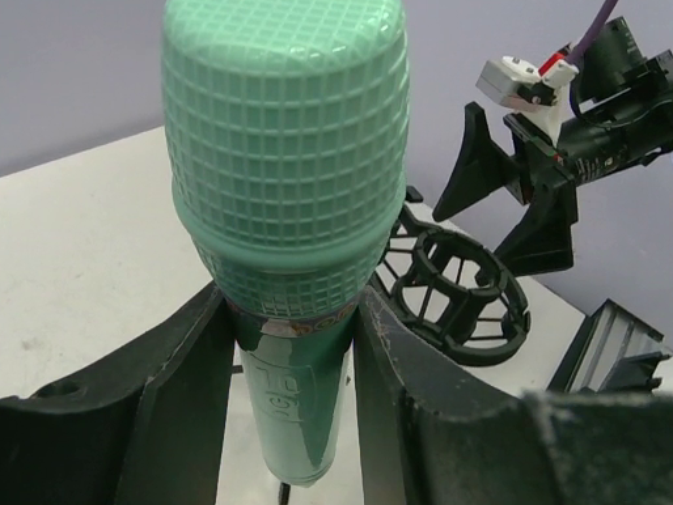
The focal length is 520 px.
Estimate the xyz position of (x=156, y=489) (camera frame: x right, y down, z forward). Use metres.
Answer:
(-0.026, 0.034, 0.074)

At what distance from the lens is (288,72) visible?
0.067 m

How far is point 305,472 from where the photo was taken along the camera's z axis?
208 millimetres

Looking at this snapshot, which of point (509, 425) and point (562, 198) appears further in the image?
point (562, 198)

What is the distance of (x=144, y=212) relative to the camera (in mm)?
692

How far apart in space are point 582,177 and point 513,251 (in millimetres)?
86

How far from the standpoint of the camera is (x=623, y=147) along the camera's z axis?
0.432 metres

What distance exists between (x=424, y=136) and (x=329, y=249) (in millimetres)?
841

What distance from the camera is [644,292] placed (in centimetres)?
80.4

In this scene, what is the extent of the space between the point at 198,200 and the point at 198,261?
0.594 meters

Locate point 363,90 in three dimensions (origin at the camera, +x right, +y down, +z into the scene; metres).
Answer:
(0.004, -0.023, 0.073)

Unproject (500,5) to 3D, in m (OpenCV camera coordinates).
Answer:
(0.237, -0.356, 0.738)

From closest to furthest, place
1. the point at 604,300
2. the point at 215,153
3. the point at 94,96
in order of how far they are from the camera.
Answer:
the point at 215,153 → the point at 94,96 → the point at 604,300

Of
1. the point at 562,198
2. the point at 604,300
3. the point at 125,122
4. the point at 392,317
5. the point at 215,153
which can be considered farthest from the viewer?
the point at 604,300

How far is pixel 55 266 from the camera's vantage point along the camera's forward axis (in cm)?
58.9

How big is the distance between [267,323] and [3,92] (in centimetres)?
66.2

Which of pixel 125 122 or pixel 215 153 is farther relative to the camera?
pixel 125 122

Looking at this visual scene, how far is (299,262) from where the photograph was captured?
9.1 centimetres

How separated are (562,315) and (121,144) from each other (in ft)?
2.379

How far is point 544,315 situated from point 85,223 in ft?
2.168

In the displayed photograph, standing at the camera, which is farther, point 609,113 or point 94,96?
point 94,96

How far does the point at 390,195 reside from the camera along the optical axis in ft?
0.306

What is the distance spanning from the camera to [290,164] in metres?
0.077
